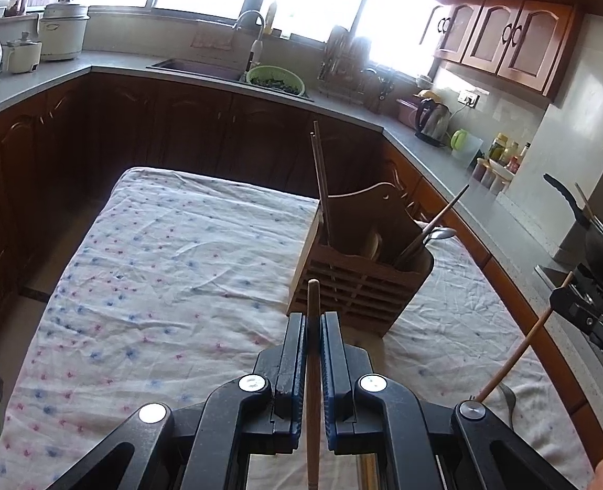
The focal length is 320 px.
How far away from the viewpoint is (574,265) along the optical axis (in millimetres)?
809

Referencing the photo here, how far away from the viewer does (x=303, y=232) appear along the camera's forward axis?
580 millimetres

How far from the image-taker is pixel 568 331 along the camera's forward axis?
48.1 centimetres

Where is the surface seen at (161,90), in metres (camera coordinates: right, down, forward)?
(-0.619, -0.674, 1.214)

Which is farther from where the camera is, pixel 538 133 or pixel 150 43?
pixel 150 43

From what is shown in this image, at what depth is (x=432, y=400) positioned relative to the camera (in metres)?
0.358

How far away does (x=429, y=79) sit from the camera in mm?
1884

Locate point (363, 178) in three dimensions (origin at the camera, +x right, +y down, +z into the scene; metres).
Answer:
(0.308, -0.333, 1.580)

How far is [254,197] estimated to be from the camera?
0.619m

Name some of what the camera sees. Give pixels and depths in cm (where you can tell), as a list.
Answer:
- kettle (433,120): 149.2 cm
- wooden utensil holder (362,262): 35.9 cm
- white dotted cloth (168,273): 40.0 cm
- spoon (441,232)
- wooden chopstick (311,393)

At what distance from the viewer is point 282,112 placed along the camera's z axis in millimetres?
1354

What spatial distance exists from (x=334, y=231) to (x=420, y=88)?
1.933 m

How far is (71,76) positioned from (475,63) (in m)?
1.782

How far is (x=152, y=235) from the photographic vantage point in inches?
17.65

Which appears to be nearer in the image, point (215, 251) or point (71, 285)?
point (71, 285)

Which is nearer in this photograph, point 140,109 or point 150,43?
point 140,109

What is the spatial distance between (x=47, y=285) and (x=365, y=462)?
4.482 feet

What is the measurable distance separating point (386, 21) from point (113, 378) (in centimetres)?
231.3
